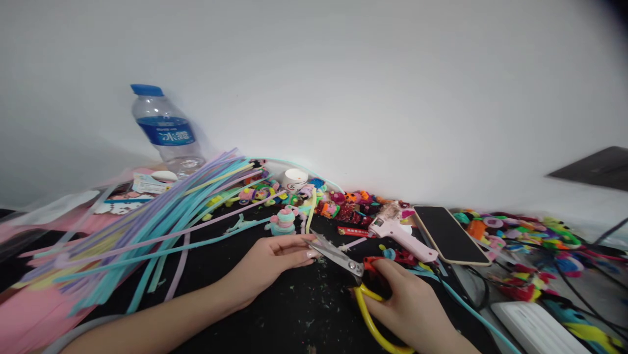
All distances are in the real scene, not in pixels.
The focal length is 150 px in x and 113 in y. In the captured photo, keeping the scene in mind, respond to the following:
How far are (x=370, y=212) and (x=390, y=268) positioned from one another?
0.473ft

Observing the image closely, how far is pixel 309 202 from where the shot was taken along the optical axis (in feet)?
1.036

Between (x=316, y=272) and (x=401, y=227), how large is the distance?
18.2cm

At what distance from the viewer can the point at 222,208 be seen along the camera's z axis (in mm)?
303

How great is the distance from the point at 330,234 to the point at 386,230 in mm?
105

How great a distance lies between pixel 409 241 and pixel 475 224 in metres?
0.230

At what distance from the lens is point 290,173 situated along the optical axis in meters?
0.333

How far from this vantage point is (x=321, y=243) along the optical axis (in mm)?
223

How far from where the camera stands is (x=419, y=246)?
0.261 m

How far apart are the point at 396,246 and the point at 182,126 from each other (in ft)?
1.597

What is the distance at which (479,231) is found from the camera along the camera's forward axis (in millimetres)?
345

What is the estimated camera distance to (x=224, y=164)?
12.57 inches

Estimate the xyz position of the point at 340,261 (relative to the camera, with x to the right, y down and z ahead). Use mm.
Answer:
(36, 153, 213)

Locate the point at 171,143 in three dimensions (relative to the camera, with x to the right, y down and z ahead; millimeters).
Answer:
(-246, -78, 266)

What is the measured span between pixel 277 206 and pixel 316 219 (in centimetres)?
9.1

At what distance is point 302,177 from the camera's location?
33.3 cm

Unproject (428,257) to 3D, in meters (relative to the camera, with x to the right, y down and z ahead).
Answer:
(0.184, 0.170, 0.249)

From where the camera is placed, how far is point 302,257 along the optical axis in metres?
0.210
